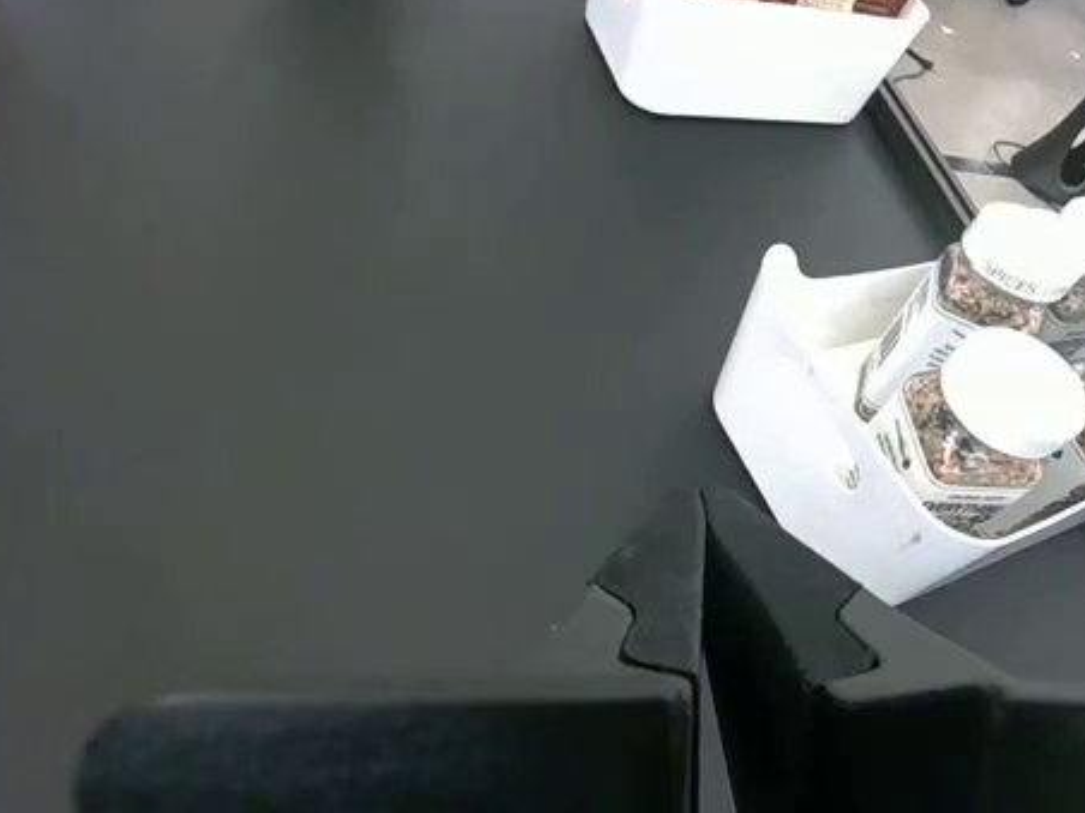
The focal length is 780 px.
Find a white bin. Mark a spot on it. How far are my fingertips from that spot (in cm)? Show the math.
Where the fingertips would meet: at (699, 518), depth ≈ 10.9 cm
White bin: at (709, 56), depth ≈ 46.0 cm
Forward = object depth − fingertip depth = 46.0 − 10.9 = 35.1 cm
Right of the fingertips ≈ 4.0 cm
Down from the fingertips ≈ -21.3 cm
Distance = √(forward² + right² + down²) = √(35.1² + 4.0² + (-21.3)²) = 41.3 cm
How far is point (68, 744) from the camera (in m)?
0.217
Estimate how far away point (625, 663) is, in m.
0.060
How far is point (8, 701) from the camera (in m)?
0.219
